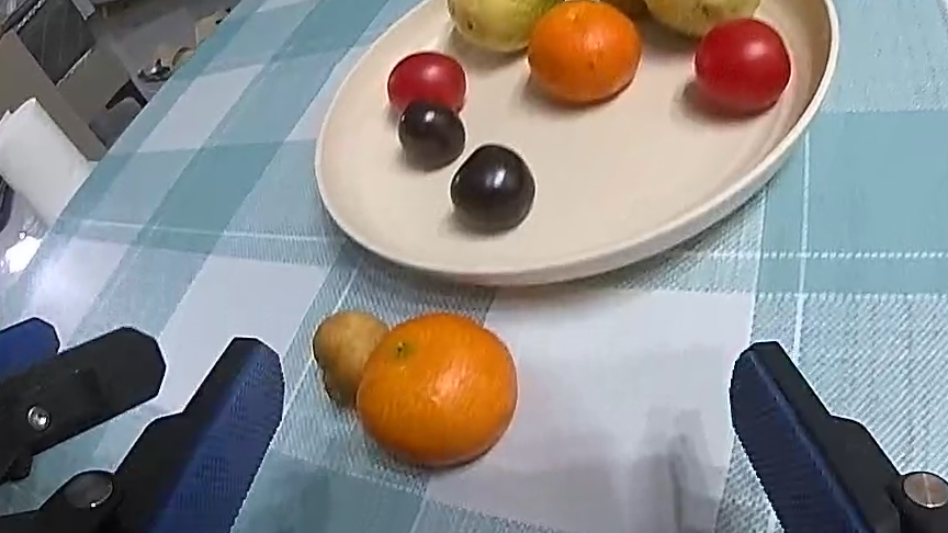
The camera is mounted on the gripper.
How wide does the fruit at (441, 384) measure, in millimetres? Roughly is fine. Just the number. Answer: 44
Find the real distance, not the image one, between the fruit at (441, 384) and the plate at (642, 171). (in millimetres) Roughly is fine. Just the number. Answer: 115
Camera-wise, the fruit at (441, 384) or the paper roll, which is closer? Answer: fruit
